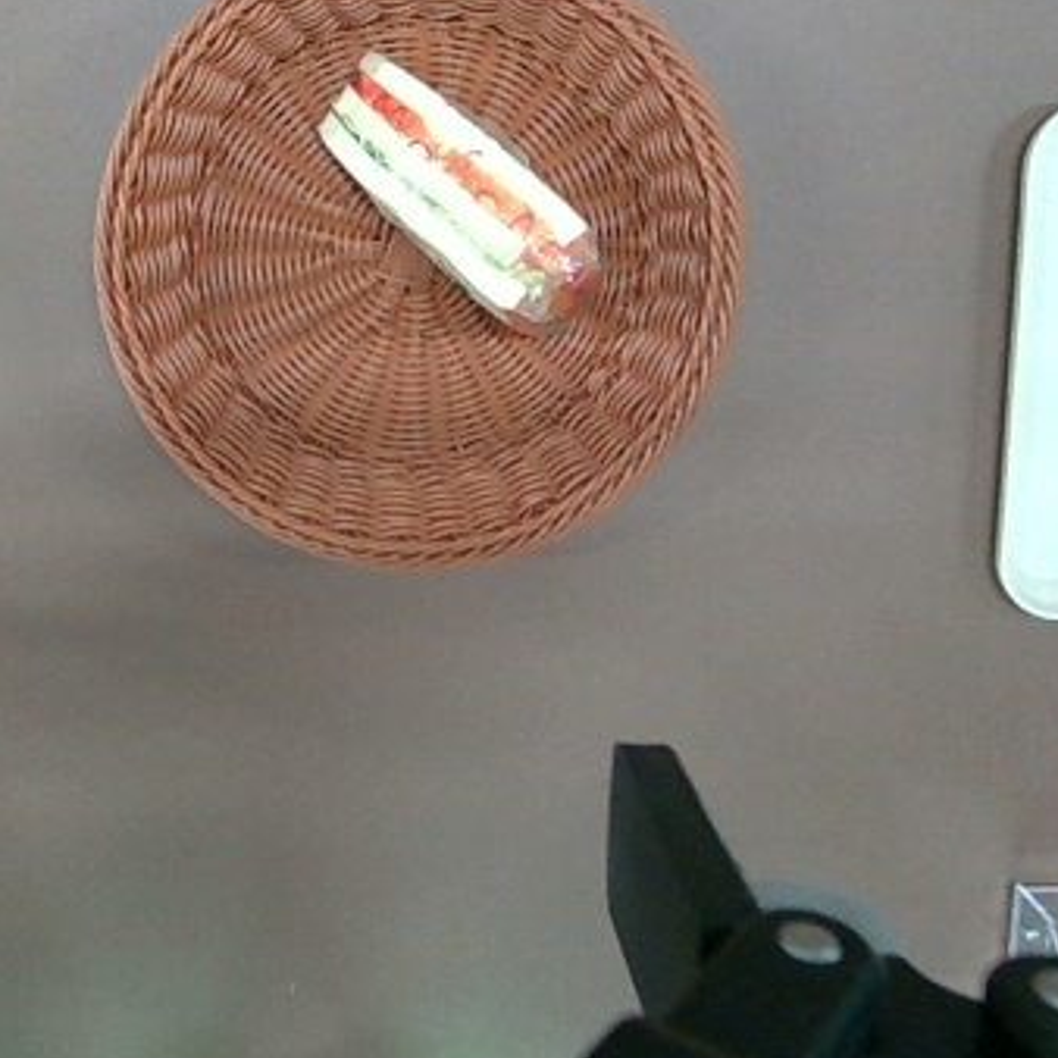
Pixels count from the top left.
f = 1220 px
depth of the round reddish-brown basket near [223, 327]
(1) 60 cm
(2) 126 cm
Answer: 1
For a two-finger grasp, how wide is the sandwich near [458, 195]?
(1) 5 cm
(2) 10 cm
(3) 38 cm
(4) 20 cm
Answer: 1
